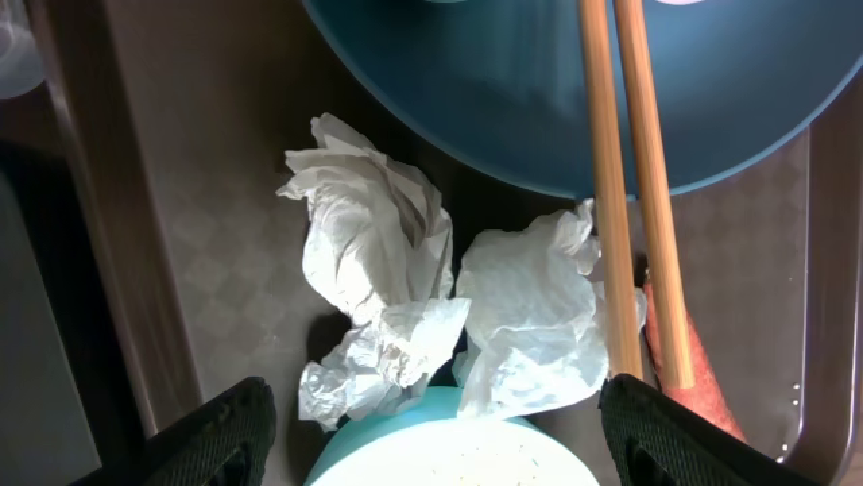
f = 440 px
sideways and up-down TCP shift to the glossy round dark-blue plate @ (513, 93) = Right 1 in, then up 2 in
the glossy round dark-blue plate @ (513, 93) approach depth from the gripper tips = 4 in
the flat brown serving tray @ (202, 270) z-depth = 6 in
gripper lateral delta to the flat brown serving tray @ (202, 270) = Left 3 in
